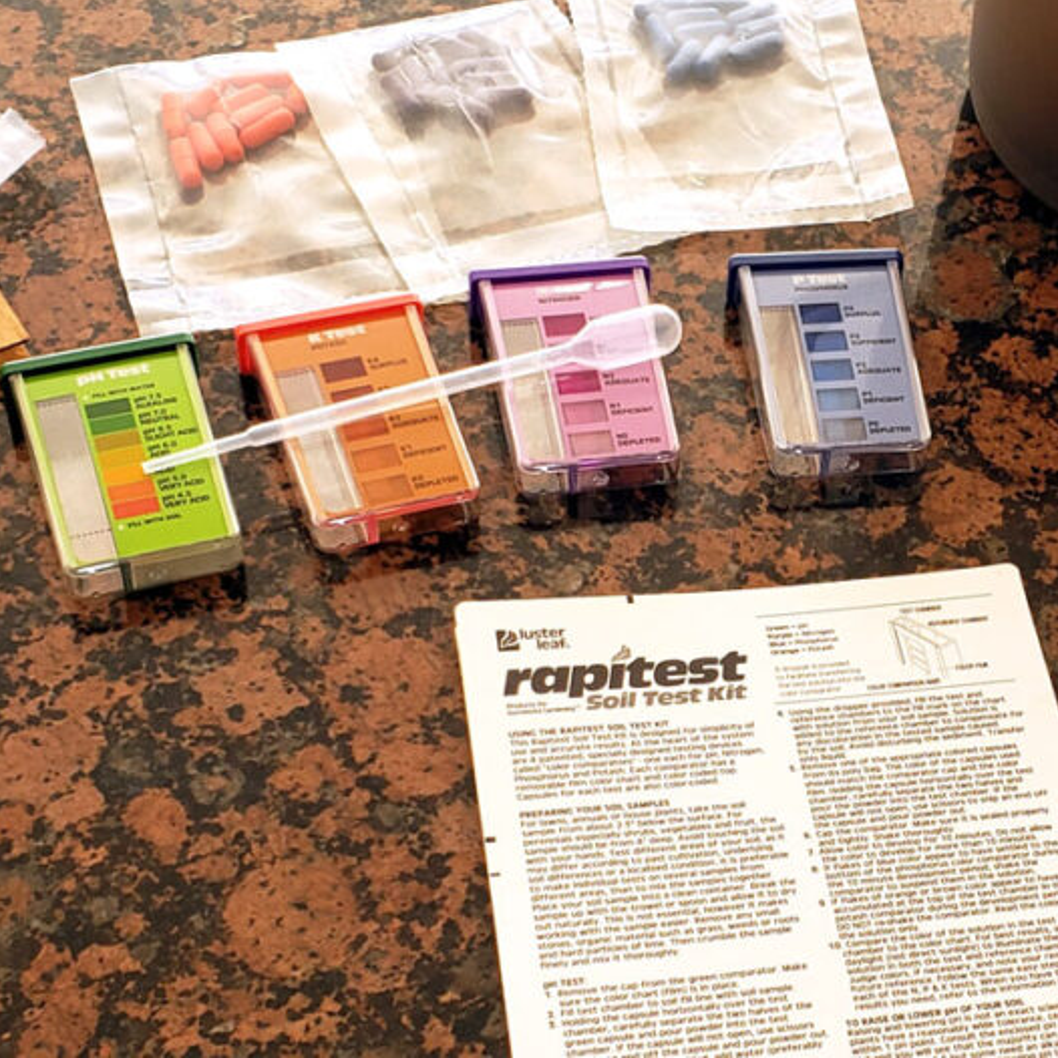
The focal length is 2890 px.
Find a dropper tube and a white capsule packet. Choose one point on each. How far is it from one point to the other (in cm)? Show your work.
Dropper tube: at (570, 355), depth: about 80.2 cm
White capsule packet: at (465, 137), depth: about 86.3 cm
Gap in the image plane: about 7.6 cm
Depth gap = 86.3 - 80.2 = 6.1 cm
Straight-line distance = sqrt(gap in the image plane^2 + depth gap^2) = sqrt(7.6^2 + 6.1^2) = 9.7 cm
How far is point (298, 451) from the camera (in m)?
0.777
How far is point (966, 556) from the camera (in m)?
0.795
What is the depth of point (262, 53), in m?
0.881
